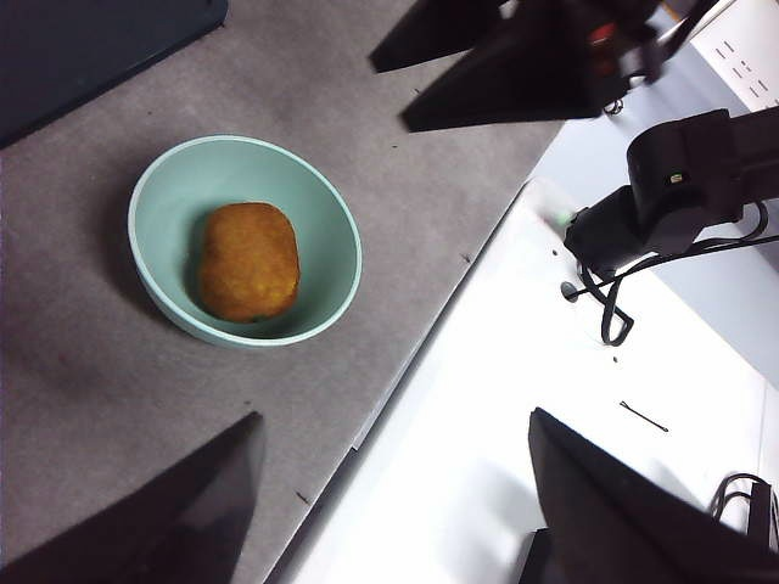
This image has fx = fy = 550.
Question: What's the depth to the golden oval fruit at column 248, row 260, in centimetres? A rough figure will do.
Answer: 29 centimetres

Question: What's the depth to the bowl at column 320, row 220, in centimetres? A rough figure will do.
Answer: 33 centimetres

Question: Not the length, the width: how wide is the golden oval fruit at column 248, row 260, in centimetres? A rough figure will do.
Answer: 5 centimetres

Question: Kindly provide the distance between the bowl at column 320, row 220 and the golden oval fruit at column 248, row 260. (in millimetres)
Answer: 56 millimetres

